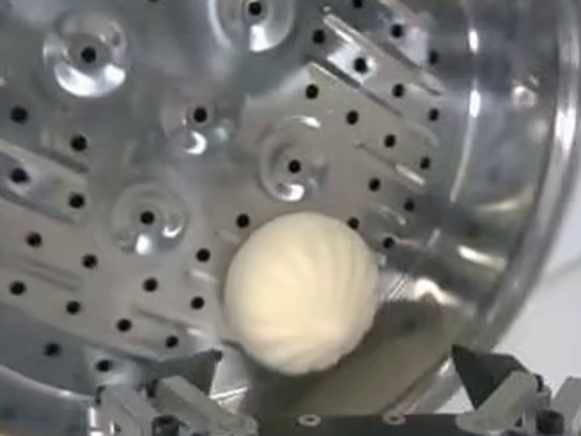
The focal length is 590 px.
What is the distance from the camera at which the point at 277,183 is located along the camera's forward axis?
0.28m

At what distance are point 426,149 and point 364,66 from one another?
0.05 meters

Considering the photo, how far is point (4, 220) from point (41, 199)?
0.02 m

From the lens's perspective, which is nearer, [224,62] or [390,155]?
[224,62]

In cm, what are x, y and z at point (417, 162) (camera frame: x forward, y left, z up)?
(29.9, -6.5, 2.9)

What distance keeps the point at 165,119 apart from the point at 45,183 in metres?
0.06

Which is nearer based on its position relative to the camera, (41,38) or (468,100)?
(41,38)

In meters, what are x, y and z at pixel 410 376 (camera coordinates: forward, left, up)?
(0.272, -0.056, -0.075)

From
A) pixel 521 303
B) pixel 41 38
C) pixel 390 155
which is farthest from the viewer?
pixel 390 155

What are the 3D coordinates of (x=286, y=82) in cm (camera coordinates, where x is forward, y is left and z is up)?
(26.8, 0.2, 6.2)

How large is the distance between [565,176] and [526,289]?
5.3 cm

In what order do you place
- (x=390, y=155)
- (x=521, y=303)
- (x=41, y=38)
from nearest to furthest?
(x=41, y=38) → (x=521, y=303) → (x=390, y=155)

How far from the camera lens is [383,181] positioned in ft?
0.98

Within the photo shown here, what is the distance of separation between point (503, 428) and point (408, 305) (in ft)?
0.50

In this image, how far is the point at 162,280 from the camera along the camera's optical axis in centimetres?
27.7

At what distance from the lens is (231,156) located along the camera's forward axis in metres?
0.27

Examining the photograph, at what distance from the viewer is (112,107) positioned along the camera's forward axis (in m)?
0.25

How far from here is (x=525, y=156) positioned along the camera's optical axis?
26.4cm

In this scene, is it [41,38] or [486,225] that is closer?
[41,38]

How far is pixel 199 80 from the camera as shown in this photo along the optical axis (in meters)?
0.26

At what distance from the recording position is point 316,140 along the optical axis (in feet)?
0.92

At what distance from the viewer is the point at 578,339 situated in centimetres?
48.1

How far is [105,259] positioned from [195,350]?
0.07 meters
